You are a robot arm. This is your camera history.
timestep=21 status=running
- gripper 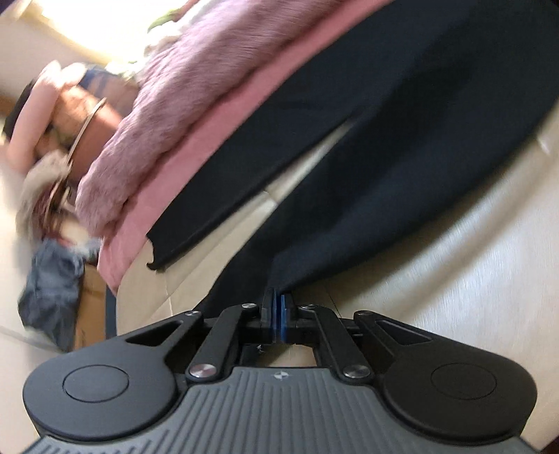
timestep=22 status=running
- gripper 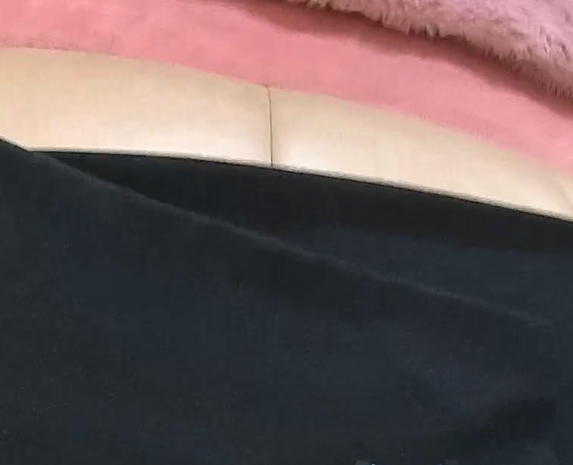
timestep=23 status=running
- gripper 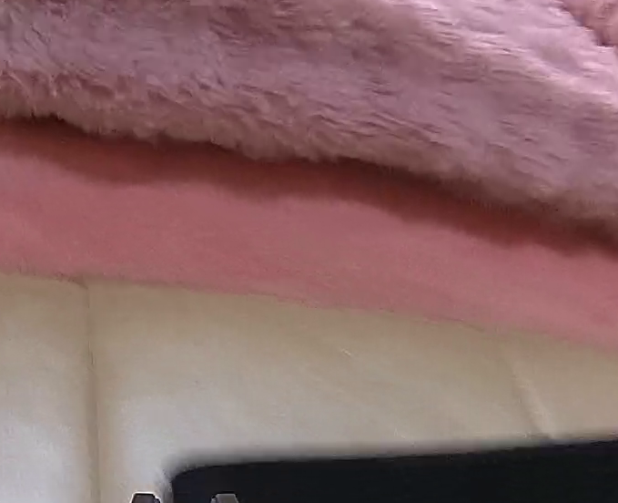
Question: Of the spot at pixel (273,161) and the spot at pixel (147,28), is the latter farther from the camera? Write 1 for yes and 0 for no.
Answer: 0

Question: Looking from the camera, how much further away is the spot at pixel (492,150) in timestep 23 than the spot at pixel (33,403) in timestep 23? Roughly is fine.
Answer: roughly 15 centimetres

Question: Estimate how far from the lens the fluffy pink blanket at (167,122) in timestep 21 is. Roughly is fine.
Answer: roughly 37 centimetres

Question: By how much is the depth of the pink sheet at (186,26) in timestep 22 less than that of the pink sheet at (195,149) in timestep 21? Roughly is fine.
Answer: 5 centimetres

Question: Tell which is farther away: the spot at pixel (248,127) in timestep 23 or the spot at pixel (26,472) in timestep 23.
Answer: the spot at pixel (248,127) in timestep 23

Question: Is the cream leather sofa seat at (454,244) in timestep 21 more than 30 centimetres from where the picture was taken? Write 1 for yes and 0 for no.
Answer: 0

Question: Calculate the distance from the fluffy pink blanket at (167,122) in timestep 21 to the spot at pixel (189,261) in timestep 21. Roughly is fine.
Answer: roughly 23 centimetres

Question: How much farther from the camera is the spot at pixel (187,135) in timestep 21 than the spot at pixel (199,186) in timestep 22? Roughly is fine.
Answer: 16 centimetres

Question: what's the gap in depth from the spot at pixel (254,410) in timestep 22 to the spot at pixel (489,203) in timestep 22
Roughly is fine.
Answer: roughly 12 centimetres

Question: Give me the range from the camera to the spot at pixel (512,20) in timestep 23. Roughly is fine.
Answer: roughly 45 centimetres

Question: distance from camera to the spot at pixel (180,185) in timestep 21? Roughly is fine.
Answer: roughly 40 centimetres

